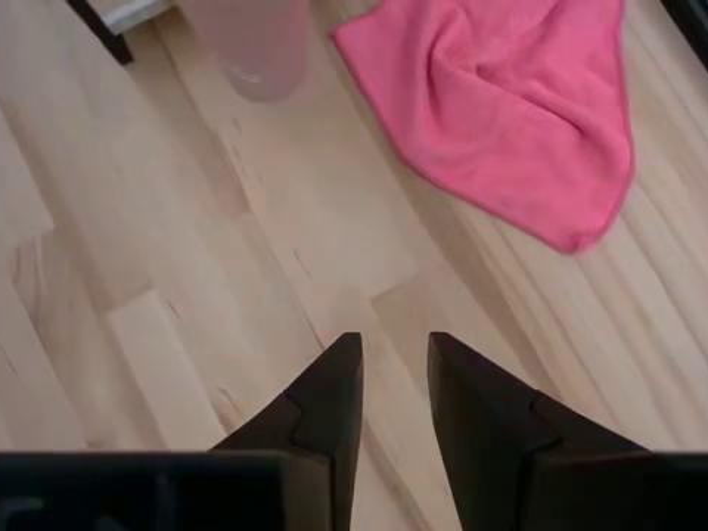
Find the depth of the spot at pixel (232,191). -> That's 0.376 m.
Tell me the distance from the viewpoint to the spot at pixel (55,314). -> Roughly 0.359 m from the viewpoint.
Say the depth of the spot at pixel (328,121). -> About 0.386 m from the camera.
How far into the scene is the spot at pixel (251,356), counting from the camera? -> It's about 0.358 m away.
Estimate depth: the spot at pixel (437,325). -> Around 0.365 m.
Estimate the camera's range to the spot at pixel (359,103). -> Around 0.389 m.
Where along the depth axis is the spot at pixel (536,280), counting from the camera? -> About 0.371 m from the camera.
